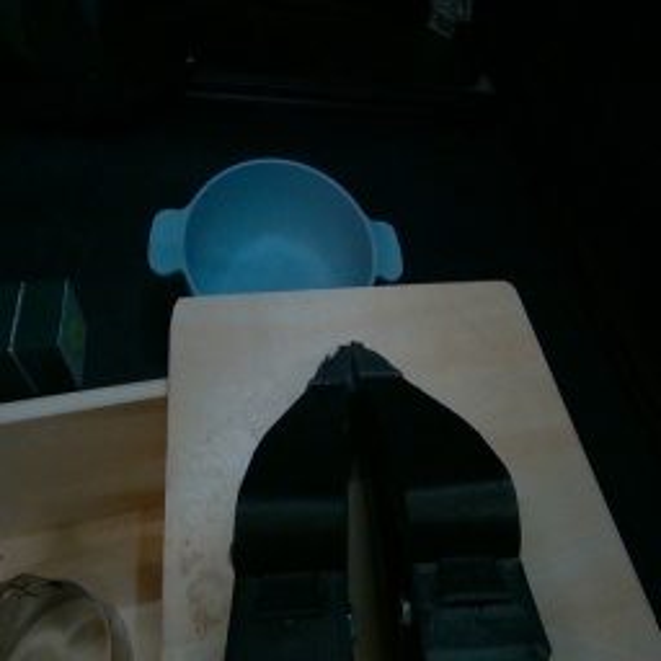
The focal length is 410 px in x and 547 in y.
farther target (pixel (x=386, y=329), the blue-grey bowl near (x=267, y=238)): the blue-grey bowl near (x=267, y=238)
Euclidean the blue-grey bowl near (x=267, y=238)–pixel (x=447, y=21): 41 centimeters
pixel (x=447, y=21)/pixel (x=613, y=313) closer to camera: pixel (x=613, y=313)
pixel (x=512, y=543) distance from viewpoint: 7 centimeters
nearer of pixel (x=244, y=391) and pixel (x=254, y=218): pixel (x=244, y=391)
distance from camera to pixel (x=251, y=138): 39 centimeters
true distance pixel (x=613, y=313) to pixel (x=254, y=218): 32 centimeters
